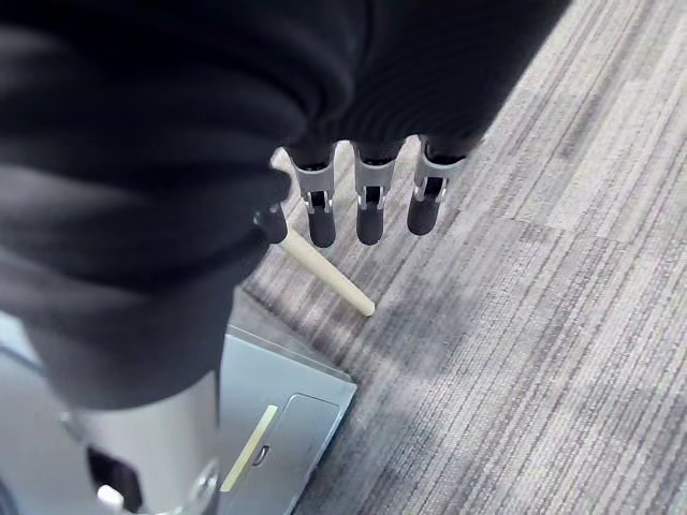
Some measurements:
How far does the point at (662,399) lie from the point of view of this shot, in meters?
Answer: Depth: 0.304 meters.
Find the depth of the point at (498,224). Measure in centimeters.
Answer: About 46.5 centimeters.
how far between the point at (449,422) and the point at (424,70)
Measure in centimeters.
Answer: approx 40.7 centimeters
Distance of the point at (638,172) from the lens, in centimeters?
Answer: The point at (638,172) sits about 39.9 centimeters away.
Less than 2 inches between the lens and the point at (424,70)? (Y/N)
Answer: N
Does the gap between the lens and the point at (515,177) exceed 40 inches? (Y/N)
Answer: N
